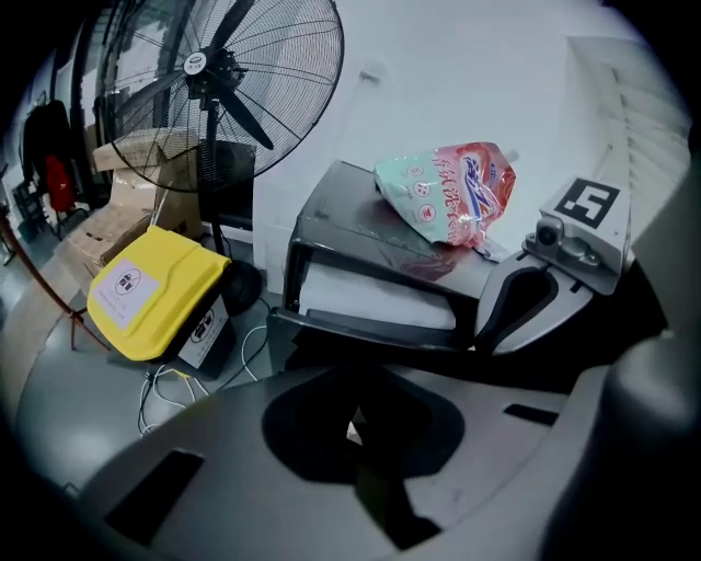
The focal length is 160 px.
### Of the two, the spot at pixel (466, 400) and the spot at pixel (249, 365), which one is farther back?
the spot at pixel (249, 365)

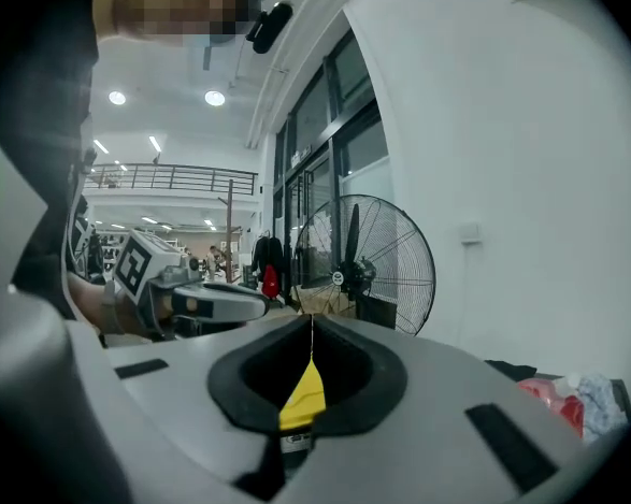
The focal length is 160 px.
### Of the two, the spot at pixel (234, 217) and the spot at pixel (353, 243), which one is farther back?
the spot at pixel (234, 217)

